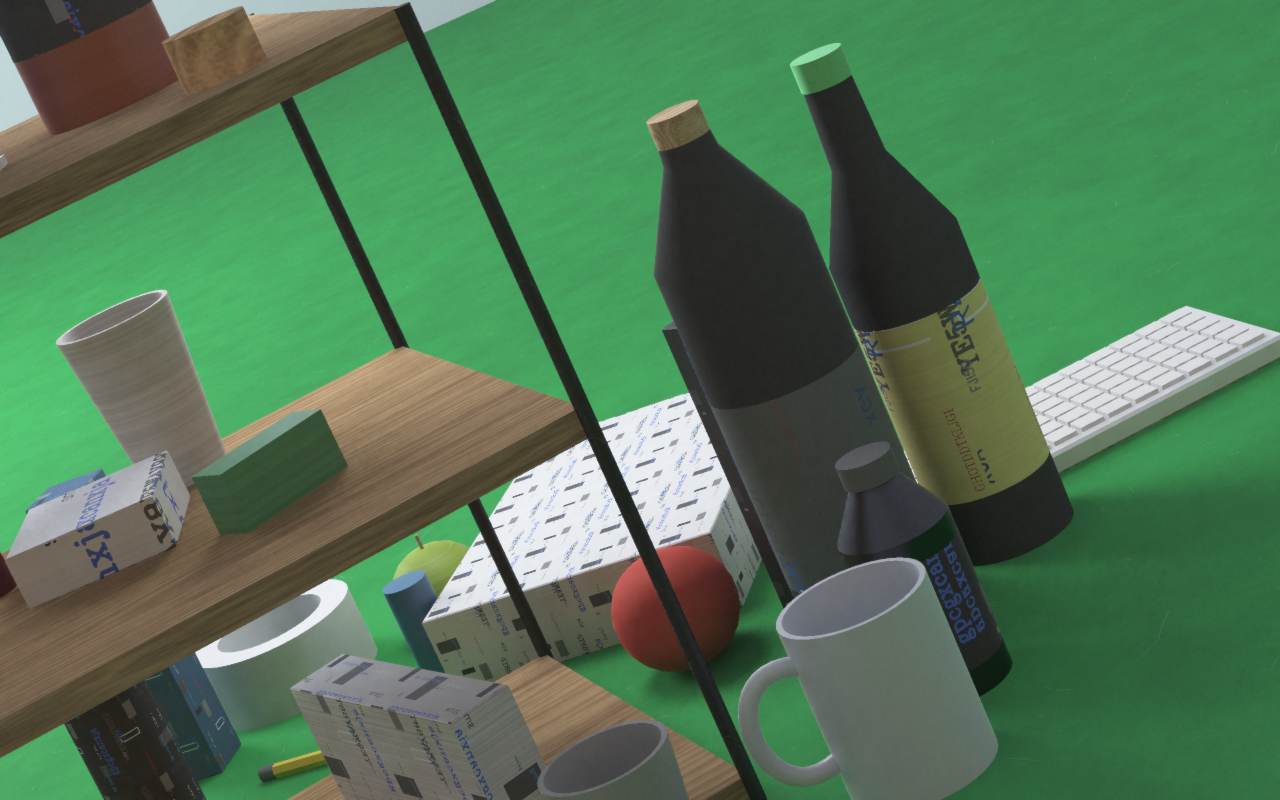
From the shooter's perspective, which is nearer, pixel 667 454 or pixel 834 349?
pixel 834 349

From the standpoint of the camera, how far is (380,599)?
1.949 metres

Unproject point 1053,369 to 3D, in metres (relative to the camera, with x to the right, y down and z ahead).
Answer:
(0.273, -0.020, 1.813)

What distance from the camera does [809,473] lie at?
4.824 ft

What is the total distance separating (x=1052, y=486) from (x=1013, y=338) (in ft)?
1.223

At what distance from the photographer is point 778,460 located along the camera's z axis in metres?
1.472

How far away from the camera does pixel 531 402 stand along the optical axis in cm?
137.0

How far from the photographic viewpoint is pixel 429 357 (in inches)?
61.01

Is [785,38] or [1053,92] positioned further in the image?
[785,38]

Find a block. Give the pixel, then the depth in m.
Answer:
(270, 472), 1.370 m

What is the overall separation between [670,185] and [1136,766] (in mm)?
405

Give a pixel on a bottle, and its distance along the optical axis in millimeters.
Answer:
[930, 332], 1504 millimeters

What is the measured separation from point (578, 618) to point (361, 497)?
35.8 cm

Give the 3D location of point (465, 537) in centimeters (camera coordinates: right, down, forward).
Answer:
(-12.7, 10.0, 200.3)

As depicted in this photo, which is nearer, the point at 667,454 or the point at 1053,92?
the point at 667,454

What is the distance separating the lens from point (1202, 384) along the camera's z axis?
1646 millimetres

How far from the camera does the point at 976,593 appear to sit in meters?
1.392

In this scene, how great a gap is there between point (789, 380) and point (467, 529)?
24.01 inches

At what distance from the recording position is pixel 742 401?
146.6 cm
